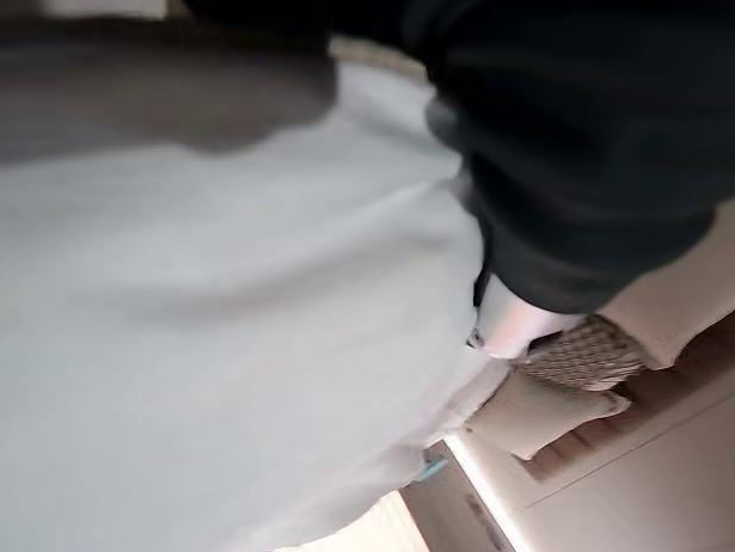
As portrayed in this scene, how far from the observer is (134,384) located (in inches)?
3.85

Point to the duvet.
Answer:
(204, 338)

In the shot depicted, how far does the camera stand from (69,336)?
88 millimetres

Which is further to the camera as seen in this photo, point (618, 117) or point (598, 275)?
point (598, 275)

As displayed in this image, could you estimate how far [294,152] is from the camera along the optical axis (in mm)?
104

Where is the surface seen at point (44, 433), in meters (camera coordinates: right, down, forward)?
(-0.077, 0.038, 0.090)

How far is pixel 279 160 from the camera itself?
0.338 feet

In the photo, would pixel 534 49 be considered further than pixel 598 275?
No

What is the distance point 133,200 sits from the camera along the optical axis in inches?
3.59

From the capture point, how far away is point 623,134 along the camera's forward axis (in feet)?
0.306

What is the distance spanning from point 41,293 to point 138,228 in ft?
0.079

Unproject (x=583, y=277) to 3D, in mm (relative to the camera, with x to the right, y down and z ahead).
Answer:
(69, 1, 117)

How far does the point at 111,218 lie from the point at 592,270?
132mm

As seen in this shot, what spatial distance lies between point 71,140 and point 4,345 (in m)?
0.046

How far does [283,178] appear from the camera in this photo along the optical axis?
0.104 m

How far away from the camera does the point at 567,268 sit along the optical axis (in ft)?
0.373
